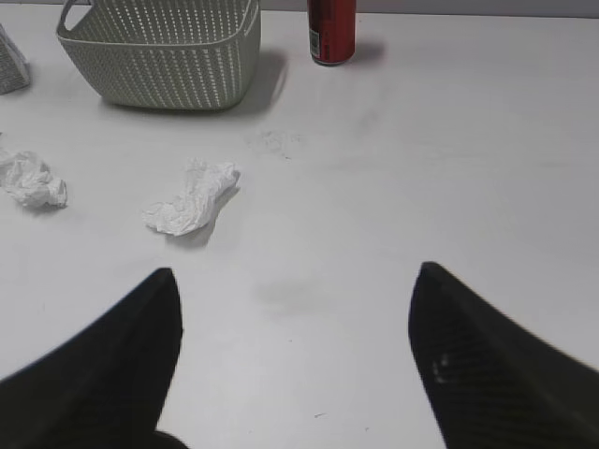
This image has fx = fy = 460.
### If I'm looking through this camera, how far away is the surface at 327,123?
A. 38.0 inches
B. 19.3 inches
B

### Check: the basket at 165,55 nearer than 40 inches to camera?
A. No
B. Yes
B

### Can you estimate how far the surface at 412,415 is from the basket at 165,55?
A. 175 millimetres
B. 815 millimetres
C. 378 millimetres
C

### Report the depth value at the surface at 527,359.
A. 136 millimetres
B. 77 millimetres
B

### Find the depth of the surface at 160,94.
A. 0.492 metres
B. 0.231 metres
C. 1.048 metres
A

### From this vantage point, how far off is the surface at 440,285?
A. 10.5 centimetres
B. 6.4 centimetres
A

